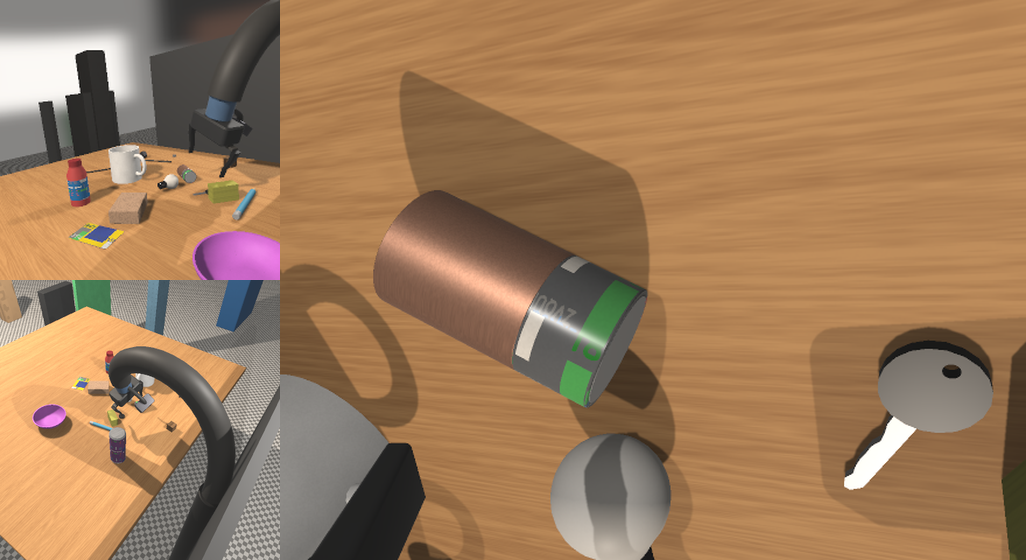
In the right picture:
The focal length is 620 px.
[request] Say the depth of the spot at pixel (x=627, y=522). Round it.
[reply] about 17 centimetres
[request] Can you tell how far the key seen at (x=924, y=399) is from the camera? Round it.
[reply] about 15 centimetres
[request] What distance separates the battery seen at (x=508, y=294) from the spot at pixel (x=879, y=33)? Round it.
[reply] about 9 centimetres
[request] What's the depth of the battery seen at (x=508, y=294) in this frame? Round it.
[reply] about 14 centimetres
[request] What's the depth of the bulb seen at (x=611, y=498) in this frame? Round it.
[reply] about 17 centimetres
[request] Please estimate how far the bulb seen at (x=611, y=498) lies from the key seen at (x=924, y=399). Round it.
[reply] about 8 centimetres
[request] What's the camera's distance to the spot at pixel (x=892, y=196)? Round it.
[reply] about 13 centimetres
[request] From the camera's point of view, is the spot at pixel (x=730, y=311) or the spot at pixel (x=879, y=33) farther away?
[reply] the spot at pixel (x=730, y=311)
